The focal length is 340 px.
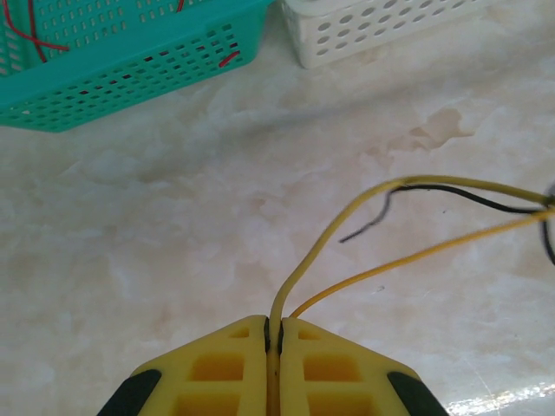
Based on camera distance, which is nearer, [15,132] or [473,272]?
[473,272]

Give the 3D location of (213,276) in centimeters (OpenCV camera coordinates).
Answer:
(-4.4, 5.0, 25.9)

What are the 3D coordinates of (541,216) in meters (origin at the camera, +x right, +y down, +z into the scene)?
(0.191, 0.004, 0.238)

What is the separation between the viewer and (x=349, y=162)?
0.260 meters

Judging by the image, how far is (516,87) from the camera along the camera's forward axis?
0.254 meters

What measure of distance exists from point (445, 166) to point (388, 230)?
6.3 cm

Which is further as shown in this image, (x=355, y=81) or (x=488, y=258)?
(x=355, y=81)

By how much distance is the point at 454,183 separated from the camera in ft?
0.816

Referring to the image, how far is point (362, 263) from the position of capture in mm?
248

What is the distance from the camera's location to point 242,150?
272 millimetres

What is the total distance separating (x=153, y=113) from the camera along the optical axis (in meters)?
0.286

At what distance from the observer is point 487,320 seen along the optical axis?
0.232m

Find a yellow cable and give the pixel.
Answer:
[347,212]

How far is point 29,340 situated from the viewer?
0.880ft

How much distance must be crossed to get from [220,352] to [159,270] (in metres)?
0.207

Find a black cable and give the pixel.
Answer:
[453, 190]

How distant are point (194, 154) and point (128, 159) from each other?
5.7cm

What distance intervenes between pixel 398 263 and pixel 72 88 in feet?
0.816

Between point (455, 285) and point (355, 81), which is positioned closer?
point (455, 285)
